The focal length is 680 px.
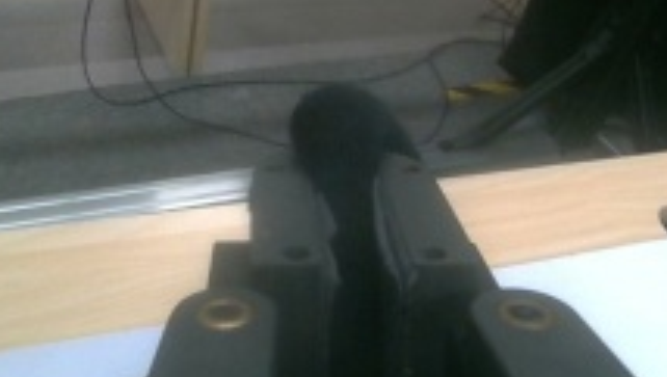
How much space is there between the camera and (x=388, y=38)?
1.970 m

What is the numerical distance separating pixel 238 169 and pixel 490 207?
0.958 m

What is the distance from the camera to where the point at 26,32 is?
1.578 meters

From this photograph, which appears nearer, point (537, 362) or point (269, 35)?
point (537, 362)

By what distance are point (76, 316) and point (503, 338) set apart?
0.352m

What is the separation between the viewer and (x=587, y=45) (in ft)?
5.218

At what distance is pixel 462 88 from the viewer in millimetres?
1874

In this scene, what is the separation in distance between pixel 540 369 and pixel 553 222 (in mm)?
495

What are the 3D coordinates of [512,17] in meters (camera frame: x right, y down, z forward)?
(0.580, -0.562, 2.251)

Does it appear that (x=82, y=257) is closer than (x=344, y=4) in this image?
Yes

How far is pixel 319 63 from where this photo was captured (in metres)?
1.792

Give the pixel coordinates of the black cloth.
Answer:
(344, 132)

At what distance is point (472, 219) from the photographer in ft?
1.702

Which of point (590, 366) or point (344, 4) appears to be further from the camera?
point (344, 4)

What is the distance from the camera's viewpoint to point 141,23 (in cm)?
173.0

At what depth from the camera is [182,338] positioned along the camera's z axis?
0.067 metres

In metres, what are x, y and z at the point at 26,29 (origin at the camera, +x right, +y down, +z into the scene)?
(-0.760, -0.393, 1.591)

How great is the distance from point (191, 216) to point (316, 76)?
4.378 ft
